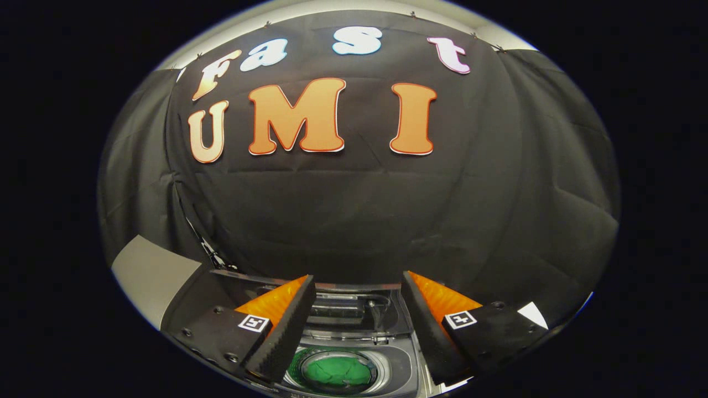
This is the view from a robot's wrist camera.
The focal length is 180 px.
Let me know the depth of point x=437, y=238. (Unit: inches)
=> 30 in
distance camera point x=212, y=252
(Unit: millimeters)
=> 806 mm
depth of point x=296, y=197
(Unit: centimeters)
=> 68 cm
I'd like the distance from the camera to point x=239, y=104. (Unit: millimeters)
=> 497 mm
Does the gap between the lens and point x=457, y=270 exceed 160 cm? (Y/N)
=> N
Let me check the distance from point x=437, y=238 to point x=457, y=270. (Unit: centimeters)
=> 33 cm
